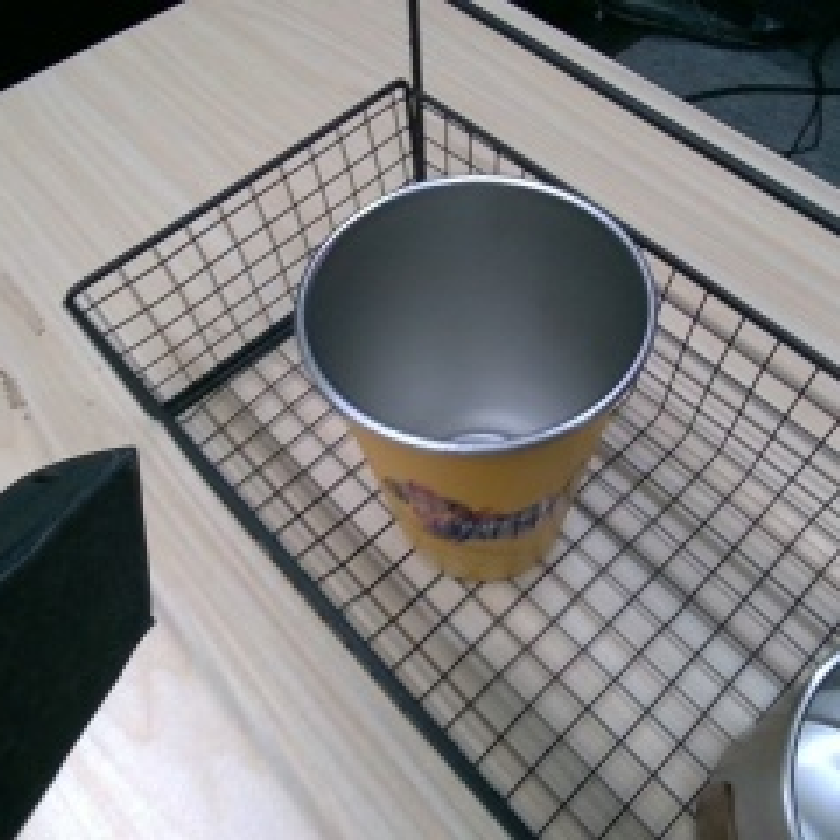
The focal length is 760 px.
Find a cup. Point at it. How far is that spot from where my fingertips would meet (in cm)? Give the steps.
Where the fingertips would meet: at (489, 464), depth ≈ 11.2 cm
Cup: at (477, 299), depth ≈ 23.6 cm
Forward = object depth - fingertip depth = 23.6 - 11.2 = 12.4 cm
Right of the fingertips ≈ 0.6 cm
Down from the fingertips ≈ -4.4 cm
Total distance = sqrt(forward^2 + right^2 + down^2) = sqrt(12.4^2 + 0.6^2 + (-4.4)^2) = 13.2 cm
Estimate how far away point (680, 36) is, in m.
1.448
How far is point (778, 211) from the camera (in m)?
0.343
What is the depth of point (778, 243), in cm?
33.4
